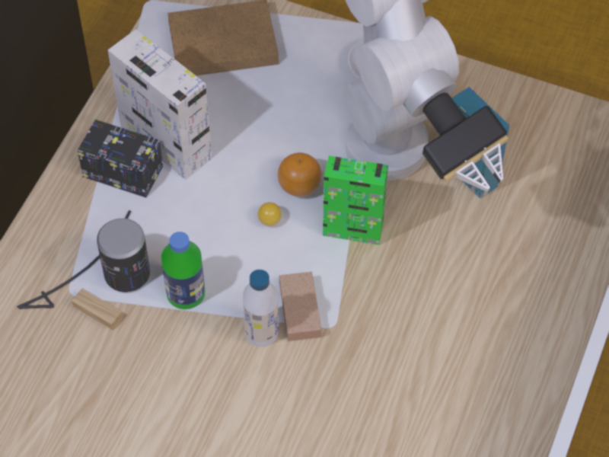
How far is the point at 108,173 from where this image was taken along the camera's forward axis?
244.6 cm

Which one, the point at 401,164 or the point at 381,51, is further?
the point at 401,164

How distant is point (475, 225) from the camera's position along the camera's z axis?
2440 mm

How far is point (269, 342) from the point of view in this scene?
231.0cm

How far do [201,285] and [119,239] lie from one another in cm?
14.5

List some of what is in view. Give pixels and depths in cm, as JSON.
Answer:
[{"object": "ball", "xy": [269, 214], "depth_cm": 240.6}]

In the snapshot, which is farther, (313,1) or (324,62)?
(313,1)

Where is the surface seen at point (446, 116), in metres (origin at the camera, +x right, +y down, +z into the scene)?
(0.207, -0.164, 2.180)

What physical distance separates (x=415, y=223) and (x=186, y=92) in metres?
0.432

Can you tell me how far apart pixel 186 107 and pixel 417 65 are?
391mm

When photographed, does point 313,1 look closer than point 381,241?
No

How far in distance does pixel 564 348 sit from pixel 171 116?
0.714 metres

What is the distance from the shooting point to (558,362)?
7.553 ft

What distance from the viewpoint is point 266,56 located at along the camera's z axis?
2.597 metres

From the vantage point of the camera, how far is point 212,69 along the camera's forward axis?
2600 mm

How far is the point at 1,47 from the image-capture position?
107.25 inches

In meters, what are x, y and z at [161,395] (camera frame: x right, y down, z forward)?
(-0.218, 0.254, 2.269)

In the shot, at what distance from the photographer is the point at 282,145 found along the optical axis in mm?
2525
